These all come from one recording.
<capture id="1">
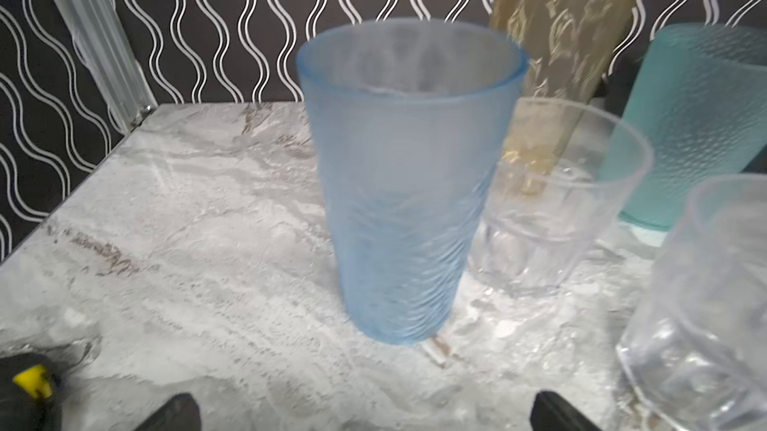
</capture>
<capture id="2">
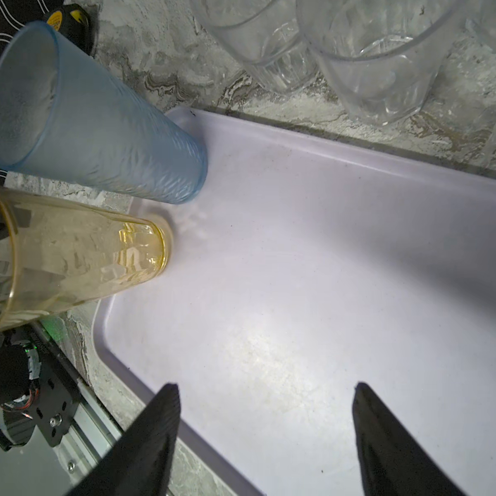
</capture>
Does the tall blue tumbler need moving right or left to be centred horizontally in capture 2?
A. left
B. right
B

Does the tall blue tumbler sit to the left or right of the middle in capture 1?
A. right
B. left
A

